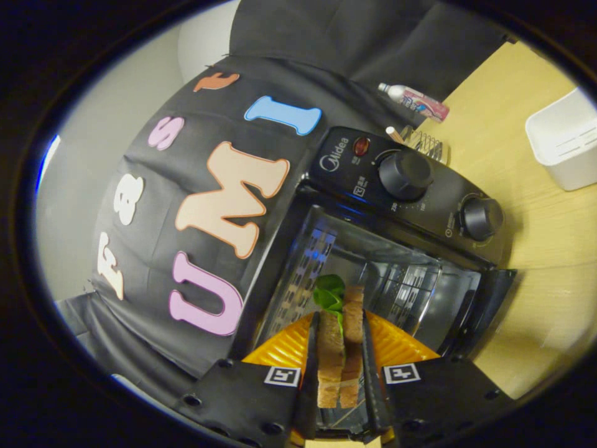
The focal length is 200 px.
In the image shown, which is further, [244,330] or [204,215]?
[204,215]

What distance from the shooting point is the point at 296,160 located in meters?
0.637

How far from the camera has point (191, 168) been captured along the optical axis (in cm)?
65.5

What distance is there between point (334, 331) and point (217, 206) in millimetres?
604

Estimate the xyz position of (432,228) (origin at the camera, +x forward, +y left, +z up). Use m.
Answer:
(0.099, -0.077, -0.002)

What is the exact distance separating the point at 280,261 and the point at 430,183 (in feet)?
0.326

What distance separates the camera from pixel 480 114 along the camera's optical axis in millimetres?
210

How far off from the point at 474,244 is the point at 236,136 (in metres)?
0.770

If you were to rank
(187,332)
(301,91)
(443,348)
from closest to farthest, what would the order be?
(443,348)
(187,332)
(301,91)

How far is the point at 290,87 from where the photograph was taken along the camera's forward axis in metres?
0.695

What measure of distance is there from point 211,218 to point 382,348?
63.8cm

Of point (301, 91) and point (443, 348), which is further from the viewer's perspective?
point (301, 91)

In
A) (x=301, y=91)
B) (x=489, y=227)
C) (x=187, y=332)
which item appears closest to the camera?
(x=489, y=227)

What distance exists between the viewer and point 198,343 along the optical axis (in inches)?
22.31

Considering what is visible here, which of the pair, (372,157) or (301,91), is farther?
(301,91)

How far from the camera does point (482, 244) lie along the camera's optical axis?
97 millimetres

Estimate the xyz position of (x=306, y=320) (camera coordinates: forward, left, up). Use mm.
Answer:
(125, -2, -75)

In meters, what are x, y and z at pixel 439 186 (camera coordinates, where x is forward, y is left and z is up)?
(0.103, -0.087, 0.029)

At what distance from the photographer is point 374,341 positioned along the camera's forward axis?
9.0cm

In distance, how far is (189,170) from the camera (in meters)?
0.654

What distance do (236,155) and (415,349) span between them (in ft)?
2.395

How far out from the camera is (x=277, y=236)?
115 millimetres

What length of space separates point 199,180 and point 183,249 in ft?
0.899
